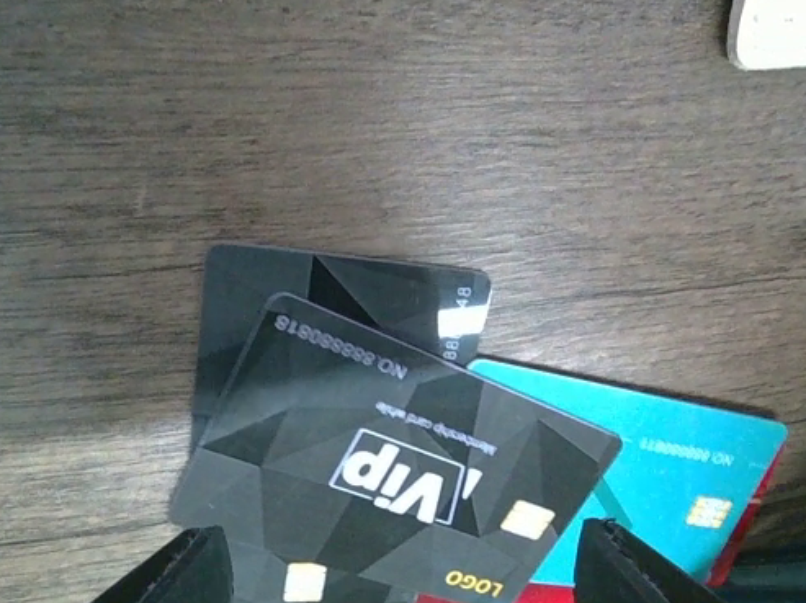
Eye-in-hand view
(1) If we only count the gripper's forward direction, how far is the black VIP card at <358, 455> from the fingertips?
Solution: 3.8 cm from the fingertips.
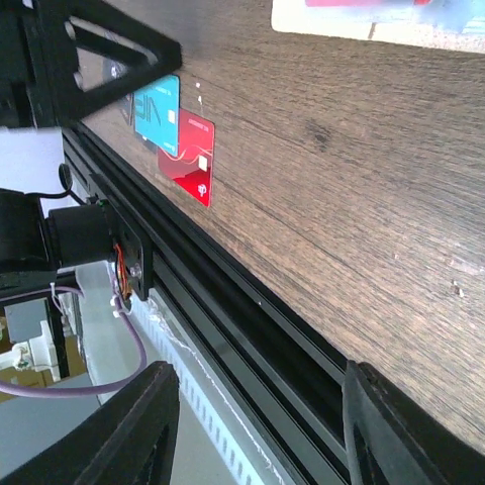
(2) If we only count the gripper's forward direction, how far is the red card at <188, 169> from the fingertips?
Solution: 19.5 cm from the fingertips.
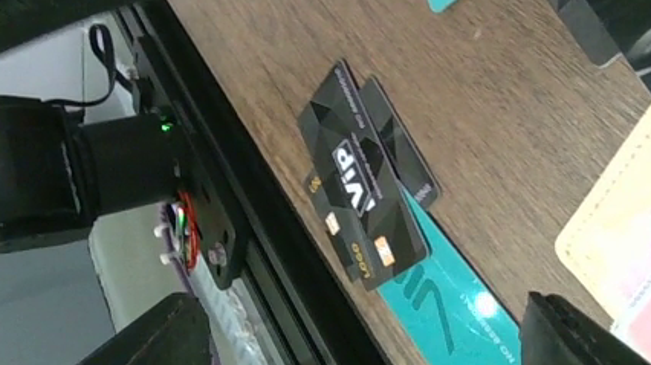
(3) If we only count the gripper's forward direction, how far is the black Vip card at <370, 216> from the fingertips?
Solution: 13.1 cm from the fingertips.
